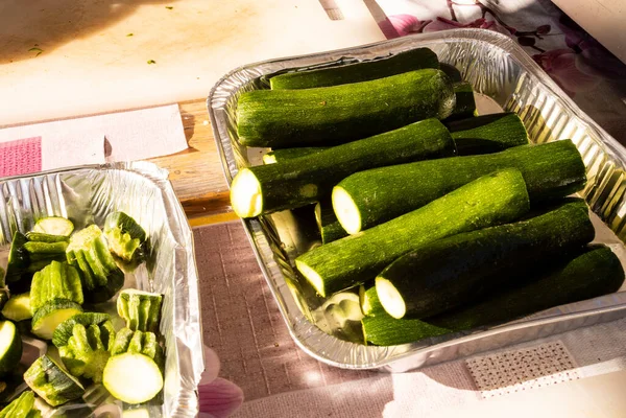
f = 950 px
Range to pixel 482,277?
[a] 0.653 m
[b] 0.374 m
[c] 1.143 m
[a] 0.653 m
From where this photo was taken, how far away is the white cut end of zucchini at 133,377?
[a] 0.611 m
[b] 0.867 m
[a] 0.611 m
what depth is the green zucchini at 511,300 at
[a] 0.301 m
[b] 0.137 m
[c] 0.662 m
[c] 0.662 m
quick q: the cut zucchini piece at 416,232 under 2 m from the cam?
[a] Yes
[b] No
[a] Yes
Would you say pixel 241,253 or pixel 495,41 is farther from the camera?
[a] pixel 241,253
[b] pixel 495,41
[b] pixel 495,41
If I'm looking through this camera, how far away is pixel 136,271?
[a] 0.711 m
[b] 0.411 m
[a] 0.711 m
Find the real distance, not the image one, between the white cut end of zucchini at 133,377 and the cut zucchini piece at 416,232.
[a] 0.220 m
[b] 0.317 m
[a] 0.220 m
